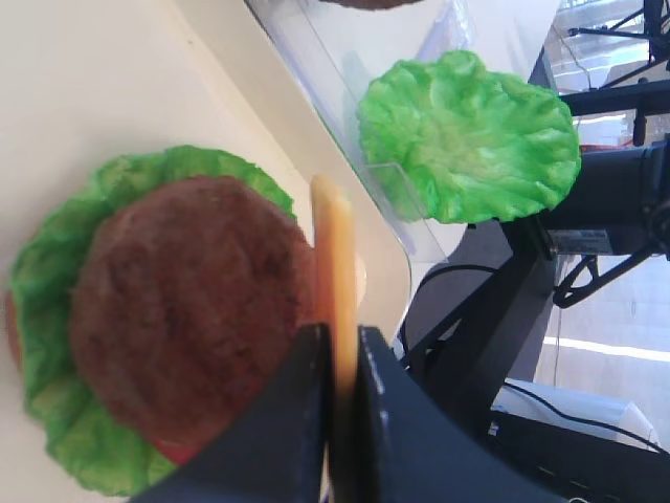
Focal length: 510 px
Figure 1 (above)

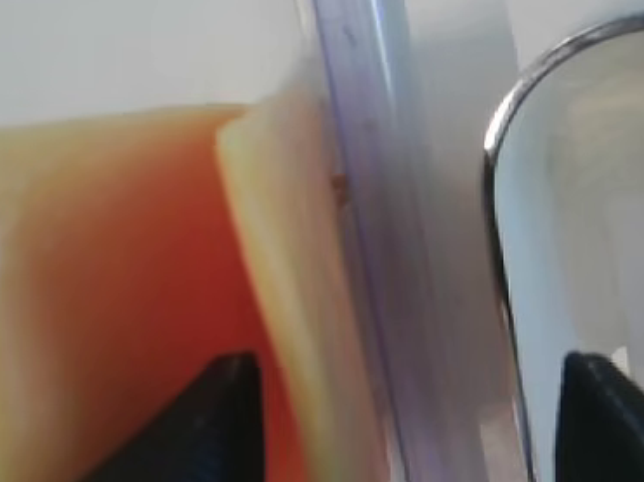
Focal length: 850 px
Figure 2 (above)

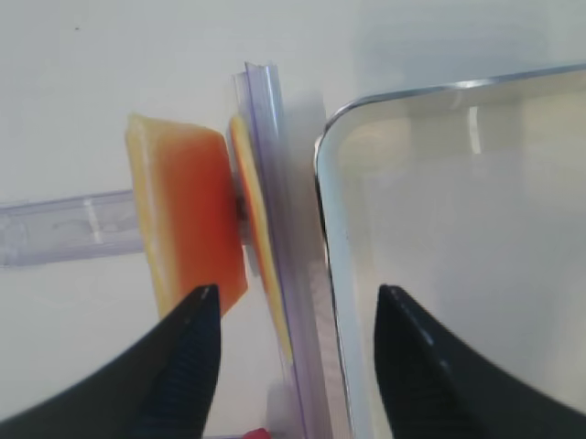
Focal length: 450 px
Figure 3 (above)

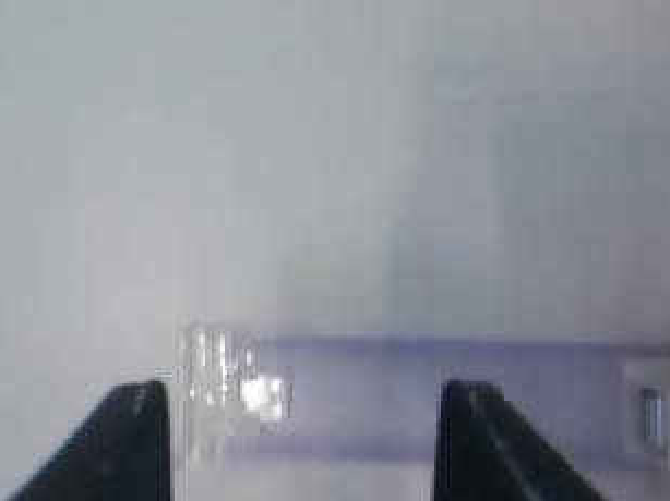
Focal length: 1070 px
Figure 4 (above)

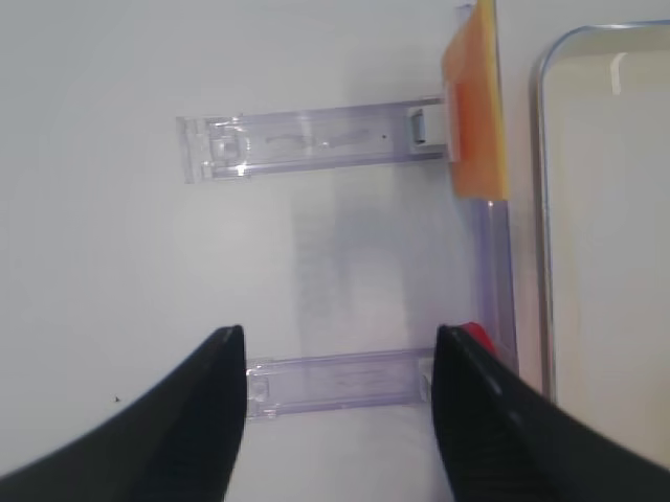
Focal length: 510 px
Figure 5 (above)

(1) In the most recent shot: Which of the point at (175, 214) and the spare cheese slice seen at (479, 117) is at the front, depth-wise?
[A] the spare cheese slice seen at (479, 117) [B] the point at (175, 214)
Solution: [A] the spare cheese slice seen at (479, 117)
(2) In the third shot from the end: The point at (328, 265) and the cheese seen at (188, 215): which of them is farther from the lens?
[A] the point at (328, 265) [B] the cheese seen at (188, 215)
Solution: [A] the point at (328, 265)
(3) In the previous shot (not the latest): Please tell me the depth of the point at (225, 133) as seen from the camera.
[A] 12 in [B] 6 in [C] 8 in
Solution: [A] 12 in
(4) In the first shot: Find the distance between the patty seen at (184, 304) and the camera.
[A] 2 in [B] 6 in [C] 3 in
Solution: [B] 6 in
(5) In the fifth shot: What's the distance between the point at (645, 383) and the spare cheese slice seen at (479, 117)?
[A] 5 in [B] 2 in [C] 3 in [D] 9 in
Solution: [D] 9 in
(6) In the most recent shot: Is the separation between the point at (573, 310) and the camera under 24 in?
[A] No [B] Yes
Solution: [B] Yes
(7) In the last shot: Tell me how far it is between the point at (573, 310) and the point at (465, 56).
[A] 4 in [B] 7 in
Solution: [B] 7 in
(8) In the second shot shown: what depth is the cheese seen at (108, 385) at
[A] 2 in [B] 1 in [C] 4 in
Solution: [C] 4 in
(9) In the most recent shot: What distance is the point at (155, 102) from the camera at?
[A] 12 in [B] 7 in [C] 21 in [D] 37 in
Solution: [A] 12 in
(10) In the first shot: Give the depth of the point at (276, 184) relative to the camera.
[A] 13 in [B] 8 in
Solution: [B] 8 in
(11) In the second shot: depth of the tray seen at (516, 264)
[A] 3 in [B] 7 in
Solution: [B] 7 in
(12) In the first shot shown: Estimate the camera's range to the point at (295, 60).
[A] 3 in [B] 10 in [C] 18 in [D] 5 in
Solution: [B] 10 in
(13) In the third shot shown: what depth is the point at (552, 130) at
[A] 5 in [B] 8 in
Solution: [B] 8 in
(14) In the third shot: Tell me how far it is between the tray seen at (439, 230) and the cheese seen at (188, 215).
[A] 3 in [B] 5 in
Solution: [B] 5 in
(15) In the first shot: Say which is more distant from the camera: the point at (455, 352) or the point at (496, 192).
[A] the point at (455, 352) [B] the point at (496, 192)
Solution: [A] the point at (455, 352)
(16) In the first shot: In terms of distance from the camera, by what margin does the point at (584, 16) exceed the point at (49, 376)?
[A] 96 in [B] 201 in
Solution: [A] 96 in
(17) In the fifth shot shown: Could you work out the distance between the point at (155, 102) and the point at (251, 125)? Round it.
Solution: 2 in
